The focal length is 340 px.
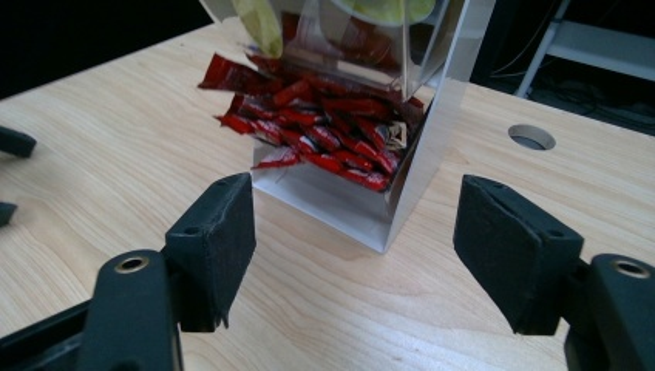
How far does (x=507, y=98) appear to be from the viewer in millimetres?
434

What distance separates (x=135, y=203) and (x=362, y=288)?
208 millimetres

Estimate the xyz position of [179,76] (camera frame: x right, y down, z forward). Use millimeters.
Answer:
(-197, -146, 449)

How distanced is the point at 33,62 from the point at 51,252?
891 mm

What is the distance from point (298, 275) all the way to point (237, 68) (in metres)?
0.15

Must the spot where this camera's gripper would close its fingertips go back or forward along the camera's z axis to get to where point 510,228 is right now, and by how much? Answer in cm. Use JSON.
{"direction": "back", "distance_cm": 3.5}

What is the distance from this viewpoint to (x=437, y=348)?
21.3cm

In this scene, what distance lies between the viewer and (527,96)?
1585mm

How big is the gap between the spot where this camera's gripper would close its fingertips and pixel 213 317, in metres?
0.06

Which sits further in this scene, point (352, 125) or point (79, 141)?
point (79, 141)

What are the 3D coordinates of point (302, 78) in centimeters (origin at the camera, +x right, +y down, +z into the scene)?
(-1.4, -6.1, 19.0)

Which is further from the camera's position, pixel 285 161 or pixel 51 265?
pixel 51 265

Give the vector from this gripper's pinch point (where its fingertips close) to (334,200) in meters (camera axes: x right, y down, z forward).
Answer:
(-0.002, 0.007, 0.186)

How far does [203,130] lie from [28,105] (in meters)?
0.22

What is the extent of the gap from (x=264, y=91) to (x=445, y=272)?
7.24 inches

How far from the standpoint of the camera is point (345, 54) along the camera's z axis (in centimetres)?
16.5

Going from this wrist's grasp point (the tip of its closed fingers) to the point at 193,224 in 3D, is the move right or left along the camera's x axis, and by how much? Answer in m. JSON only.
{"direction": "left", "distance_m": 0.038}

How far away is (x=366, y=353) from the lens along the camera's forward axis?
210mm

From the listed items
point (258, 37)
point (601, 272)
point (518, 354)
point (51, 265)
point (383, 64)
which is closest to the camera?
point (601, 272)

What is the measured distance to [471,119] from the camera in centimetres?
39.5

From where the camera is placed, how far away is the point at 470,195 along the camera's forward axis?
94 mm

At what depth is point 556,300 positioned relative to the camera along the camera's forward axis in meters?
0.07

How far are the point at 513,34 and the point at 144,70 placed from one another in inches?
67.05

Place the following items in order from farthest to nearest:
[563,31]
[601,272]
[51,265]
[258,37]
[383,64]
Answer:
[563,31], [51,265], [258,37], [383,64], [601,272]

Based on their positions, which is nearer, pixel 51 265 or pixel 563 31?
pixel 51 265

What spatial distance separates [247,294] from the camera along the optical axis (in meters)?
0.24

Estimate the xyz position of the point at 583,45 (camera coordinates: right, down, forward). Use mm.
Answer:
(1078, -587, 1401)
